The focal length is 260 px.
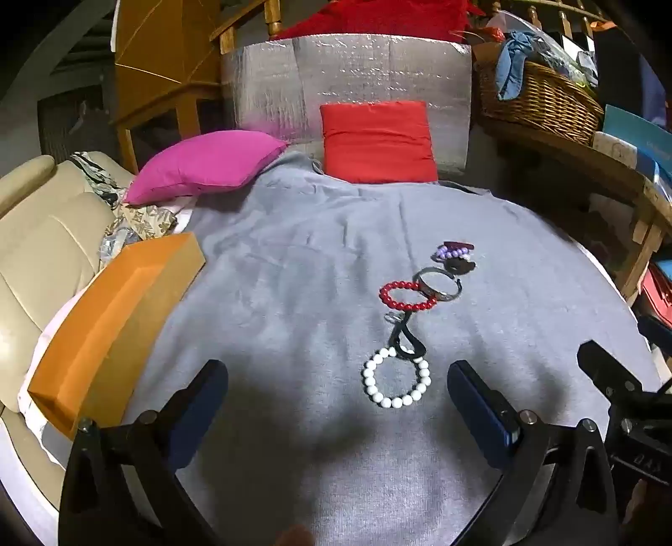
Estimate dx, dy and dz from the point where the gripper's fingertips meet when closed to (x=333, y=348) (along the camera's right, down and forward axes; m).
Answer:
(-0.002, 0.028, 0.136)

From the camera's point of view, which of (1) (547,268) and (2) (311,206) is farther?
(2) (311,206)

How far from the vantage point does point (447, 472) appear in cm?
15.6

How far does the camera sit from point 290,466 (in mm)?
175

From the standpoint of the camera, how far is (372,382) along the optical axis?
226 mm

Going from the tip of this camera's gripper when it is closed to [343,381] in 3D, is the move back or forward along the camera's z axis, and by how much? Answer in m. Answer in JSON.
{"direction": "forward", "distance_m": 0.104}

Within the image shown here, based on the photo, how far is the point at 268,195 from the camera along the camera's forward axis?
1.931 feet

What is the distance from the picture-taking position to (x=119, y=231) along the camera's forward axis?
19.52 inches

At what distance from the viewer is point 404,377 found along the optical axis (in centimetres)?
23.0

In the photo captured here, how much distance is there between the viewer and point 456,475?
152mm

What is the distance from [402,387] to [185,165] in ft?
2.014

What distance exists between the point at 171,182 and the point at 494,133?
3.560ft

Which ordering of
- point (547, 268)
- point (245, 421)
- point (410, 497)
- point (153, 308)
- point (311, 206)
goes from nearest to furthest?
point (410, 497), point (245, 421), point (153, 308), point (547, 268), point (311, 206)

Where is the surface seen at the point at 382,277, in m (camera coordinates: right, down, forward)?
(0.064, -0.015, 0.345)

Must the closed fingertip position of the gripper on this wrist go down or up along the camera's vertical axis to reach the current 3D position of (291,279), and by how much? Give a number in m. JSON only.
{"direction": "up", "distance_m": 0.049}

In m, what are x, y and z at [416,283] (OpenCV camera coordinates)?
(0.106, -0.007, 0.325)

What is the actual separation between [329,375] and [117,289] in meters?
0.449

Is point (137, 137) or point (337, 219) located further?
point (137, 137)

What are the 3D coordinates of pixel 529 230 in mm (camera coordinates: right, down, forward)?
(440, -133, 454)

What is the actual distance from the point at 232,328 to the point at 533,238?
1.923 feet

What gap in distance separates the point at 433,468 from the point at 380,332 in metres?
0.154

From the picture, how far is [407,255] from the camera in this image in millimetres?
385

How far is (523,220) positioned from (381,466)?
0.618 m

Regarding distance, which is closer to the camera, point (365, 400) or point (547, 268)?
point (365, 400)

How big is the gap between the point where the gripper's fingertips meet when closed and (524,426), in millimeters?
96

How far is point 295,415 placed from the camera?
21.1 cm

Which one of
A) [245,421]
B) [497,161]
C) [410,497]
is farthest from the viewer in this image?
[497,161]
